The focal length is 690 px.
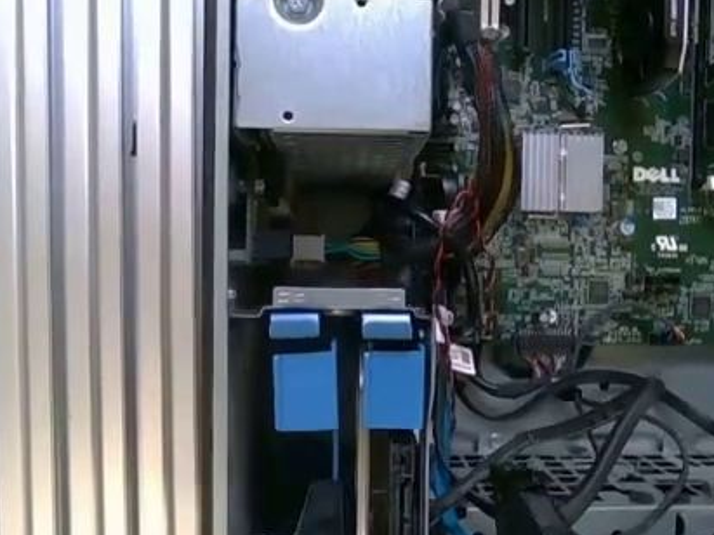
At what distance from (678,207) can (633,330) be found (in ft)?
0.233

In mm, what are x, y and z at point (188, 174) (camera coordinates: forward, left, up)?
(384, 93, 51)

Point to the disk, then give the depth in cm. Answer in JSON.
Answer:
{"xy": [390, 466], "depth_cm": 23.5}

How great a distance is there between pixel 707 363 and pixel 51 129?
38.7cm

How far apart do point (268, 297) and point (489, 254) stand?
0.520 ft

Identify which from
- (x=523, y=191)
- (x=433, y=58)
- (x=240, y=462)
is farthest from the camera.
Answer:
(x=523, y=191)

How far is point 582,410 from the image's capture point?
1.223 feet

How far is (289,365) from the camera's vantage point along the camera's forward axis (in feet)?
0.749

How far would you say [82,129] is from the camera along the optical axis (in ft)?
1.250

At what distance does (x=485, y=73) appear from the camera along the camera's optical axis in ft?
0.972

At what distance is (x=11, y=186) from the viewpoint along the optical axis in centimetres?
37.8

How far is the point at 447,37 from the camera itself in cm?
31.7

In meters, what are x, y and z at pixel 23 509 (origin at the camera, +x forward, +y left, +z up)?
(0.377, 0.185, -0.135)

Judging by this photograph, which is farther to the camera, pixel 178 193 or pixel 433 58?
pixel 178 193

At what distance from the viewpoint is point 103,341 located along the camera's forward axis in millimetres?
380

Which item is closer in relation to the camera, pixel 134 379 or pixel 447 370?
pixel 447 370

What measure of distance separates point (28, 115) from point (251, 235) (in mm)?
210

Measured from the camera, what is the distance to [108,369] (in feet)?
1.248
